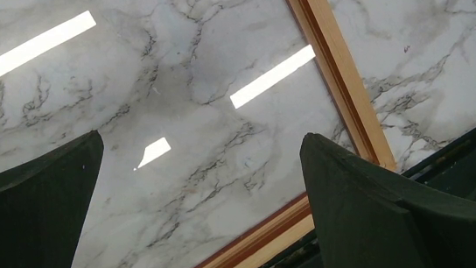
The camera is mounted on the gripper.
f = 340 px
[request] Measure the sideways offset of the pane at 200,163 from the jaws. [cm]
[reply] Left 0.7 centimeters.
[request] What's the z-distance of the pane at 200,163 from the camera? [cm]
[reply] Around 26.6 centimeters.
